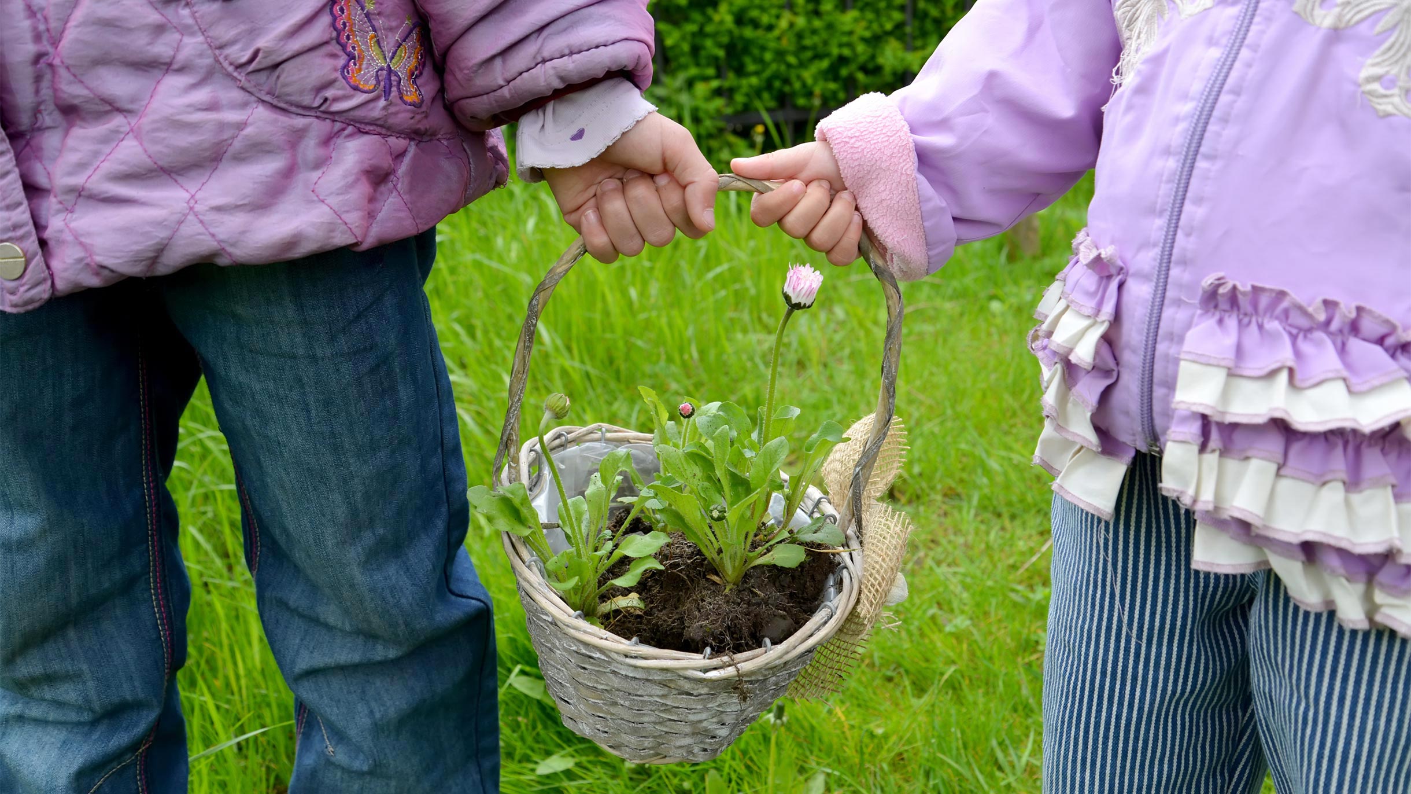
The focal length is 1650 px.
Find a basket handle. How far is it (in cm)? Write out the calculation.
Pixel: (886, 360)
Opposite edges: (517, 357), (898, 363)
Apparent size = √((898 − 517)² + (363 − 357)²) = 381 px
Real size ≈ 21.2 cm
Depth = focal length × real size / apparent size = 1650 × 21.2 / 381 = 91.8 cm
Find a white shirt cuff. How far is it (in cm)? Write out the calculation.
Pixel: (577, 126)
Opposite edges: (517, 157), (641, 92)
Apparent size = √((641 − 517)² + (157 − 92)²) = 140 px
Real size ≈ 7.3 cm
Depth = focal length × real size / apparent size = 1650 × 7.3 / 140 = 86.0 cm
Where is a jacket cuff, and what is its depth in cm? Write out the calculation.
Pixel: (881, 178)
Opposite edges: (854, 99), (916, 279)
Apparent size = √((916 − 854)² + (279 − 99)²) = 190 px
Real size ≈ 10.1 cm
Depth = focal length × real size / apparent size = 1650 × 10.1 / 190 = 87.7 cm
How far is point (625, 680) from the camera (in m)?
0.87
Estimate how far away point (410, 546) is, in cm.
94.1
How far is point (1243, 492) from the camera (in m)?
0.75
